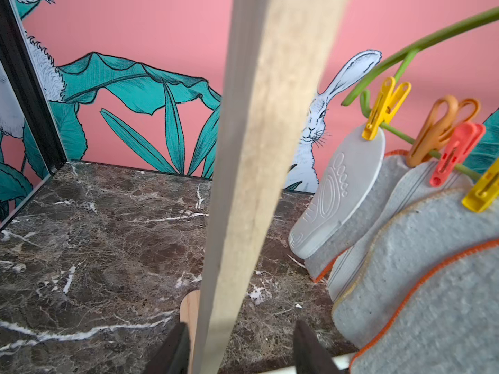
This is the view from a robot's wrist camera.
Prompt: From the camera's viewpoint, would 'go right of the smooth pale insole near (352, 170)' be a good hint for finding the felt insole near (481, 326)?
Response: yes

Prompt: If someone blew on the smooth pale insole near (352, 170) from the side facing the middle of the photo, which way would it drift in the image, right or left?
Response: right

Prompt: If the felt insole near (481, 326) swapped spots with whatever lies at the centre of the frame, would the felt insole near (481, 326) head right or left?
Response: left

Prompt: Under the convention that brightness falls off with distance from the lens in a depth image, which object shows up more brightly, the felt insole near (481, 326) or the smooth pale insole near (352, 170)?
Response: the felt insole

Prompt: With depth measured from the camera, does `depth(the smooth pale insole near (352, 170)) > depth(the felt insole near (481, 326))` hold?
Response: yes

